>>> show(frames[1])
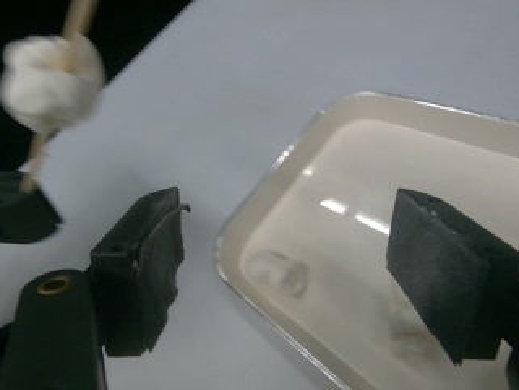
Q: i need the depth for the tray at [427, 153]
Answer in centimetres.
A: 21
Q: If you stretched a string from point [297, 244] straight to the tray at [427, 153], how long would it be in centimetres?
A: 9
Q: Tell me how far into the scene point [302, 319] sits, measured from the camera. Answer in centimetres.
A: 18
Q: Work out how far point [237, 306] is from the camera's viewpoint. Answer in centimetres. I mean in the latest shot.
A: 20
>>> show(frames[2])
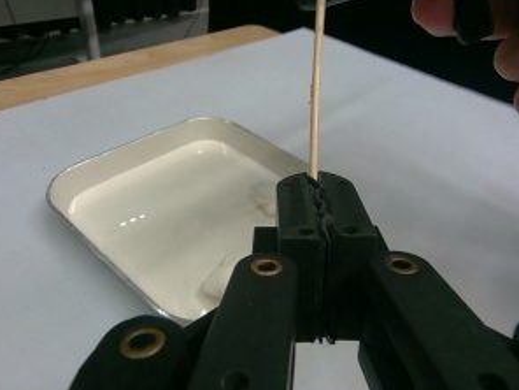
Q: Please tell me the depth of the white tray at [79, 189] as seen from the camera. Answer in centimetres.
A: 25
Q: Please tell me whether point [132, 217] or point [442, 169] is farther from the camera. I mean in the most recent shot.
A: point [442, 169]
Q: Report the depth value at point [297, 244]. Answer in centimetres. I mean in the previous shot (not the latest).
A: 21
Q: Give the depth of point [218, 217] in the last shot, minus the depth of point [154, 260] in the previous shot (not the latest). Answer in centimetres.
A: 18
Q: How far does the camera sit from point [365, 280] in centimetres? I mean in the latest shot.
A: 8
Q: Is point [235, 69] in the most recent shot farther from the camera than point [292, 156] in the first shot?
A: Yes
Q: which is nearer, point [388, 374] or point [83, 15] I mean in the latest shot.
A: point [388, 374]
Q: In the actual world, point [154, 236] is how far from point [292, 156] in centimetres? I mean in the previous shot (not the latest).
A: 16
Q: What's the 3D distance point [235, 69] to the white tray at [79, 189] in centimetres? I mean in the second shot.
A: 25
